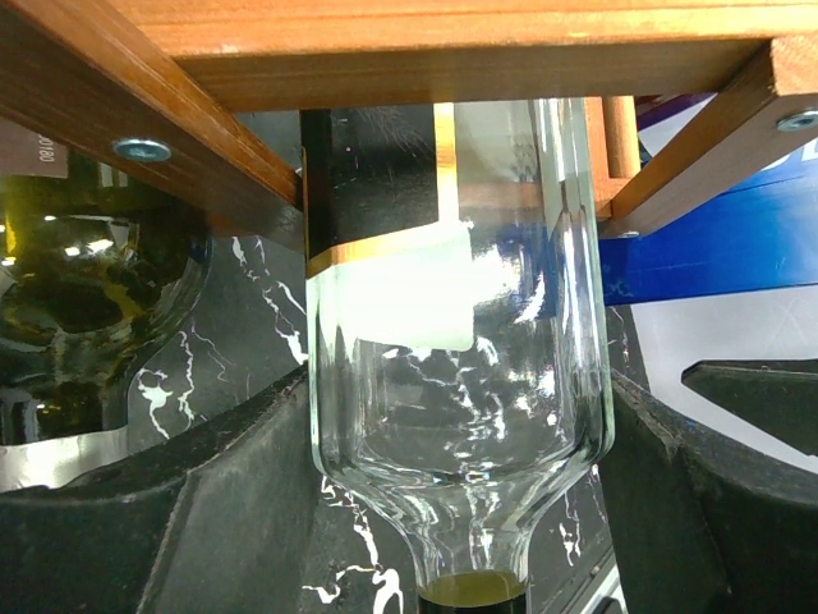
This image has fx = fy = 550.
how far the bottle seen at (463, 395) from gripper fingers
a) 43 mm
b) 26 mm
a
